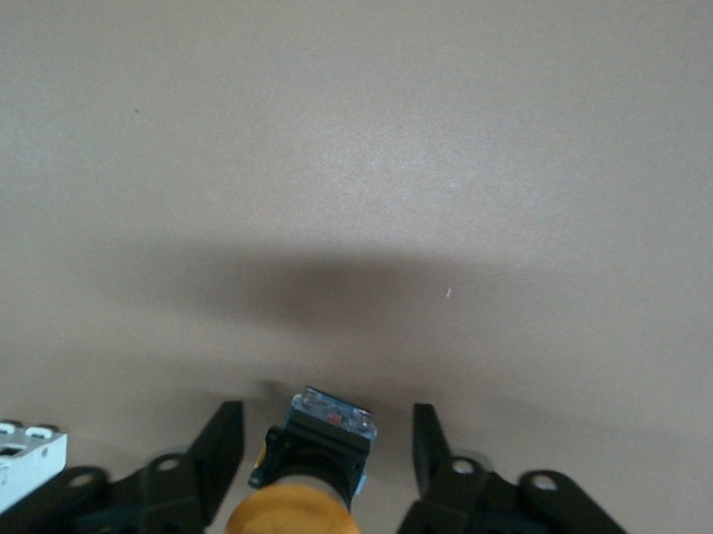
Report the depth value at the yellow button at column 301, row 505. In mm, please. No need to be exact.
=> Seen from the camera, the yellow button at column 301, row 505 lies at a depth of 115 mm.
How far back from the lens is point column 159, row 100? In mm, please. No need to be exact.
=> Measured from the camera, point column 159, row 100 is 180 mm away.
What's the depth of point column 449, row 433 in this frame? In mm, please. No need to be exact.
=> The distance from the camera to point column 449, row 433 comes out to 188 mm.
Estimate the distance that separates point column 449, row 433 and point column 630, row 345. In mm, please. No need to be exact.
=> Measured point to point, point column 449, row 433 and point column 630, row 345 are 86 mm apart.
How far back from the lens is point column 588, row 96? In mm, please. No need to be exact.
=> The distance from the camera to point column 588, row 96 is 175 mm.
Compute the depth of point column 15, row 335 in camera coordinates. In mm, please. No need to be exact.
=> Point column 15, row 335 is at a depth of 191 mm.
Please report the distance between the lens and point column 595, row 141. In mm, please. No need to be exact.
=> The range from the camera to point column 595, row 141 is 176 mm.
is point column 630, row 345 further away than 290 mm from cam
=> nope
